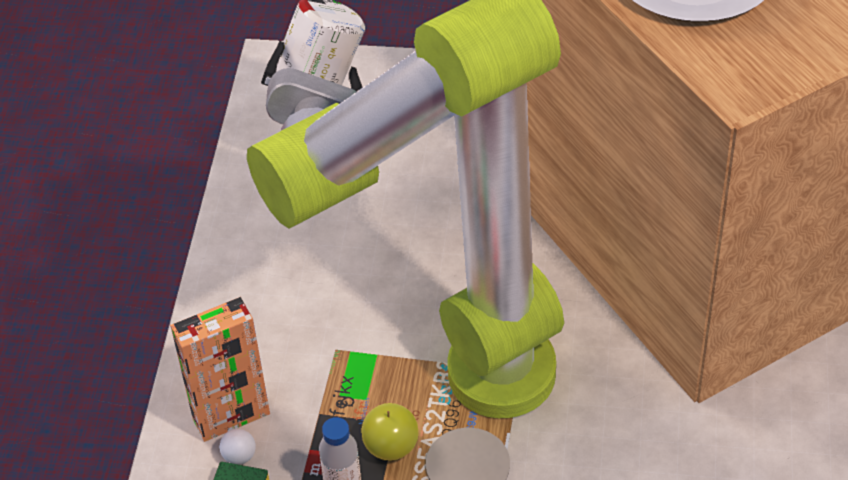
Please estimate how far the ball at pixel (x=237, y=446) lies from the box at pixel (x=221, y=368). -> 0.10 metres
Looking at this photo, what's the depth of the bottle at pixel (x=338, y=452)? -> 2.02 metres
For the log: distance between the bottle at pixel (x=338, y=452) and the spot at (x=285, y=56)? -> 0.52 metres
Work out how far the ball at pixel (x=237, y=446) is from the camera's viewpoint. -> 2.11 metres
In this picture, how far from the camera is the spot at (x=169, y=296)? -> 3.49 metres
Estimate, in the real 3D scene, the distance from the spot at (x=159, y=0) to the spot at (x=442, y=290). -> 1.95 metres
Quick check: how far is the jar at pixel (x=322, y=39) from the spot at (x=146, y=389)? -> 1.32 metres
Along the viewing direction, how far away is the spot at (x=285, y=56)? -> 2.24 metres
